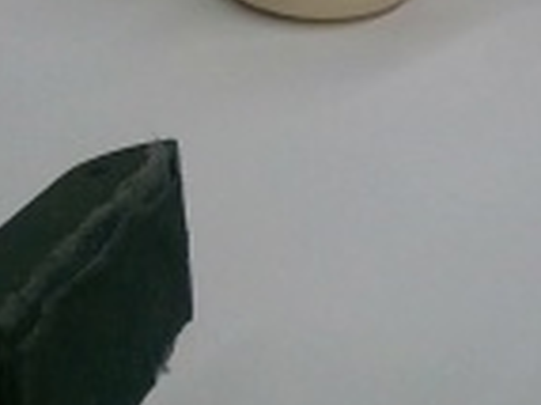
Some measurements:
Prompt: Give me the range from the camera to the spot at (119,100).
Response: The camera sees the spot at (119,100) at a depth of 12.8 inches.

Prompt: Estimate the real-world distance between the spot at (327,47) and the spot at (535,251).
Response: Measured point to point, the spot at (327,47) and the spot at (535,251) are 5.5 inches apart.

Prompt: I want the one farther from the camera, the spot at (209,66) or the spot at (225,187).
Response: Given the spot at (209,66) and the spot at (225,187), the farther one from the lens is the spot at (209,66).

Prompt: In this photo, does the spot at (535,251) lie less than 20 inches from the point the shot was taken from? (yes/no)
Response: yes

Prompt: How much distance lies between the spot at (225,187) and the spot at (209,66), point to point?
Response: Taking depth into account, the spot at (225,187) and the spot at (209,66) are 3.0 inches apart.

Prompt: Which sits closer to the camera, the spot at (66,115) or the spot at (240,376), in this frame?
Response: Out of the spot at (66,115) and the spot at (240,376), closest to the camera is the spot at (240,376).

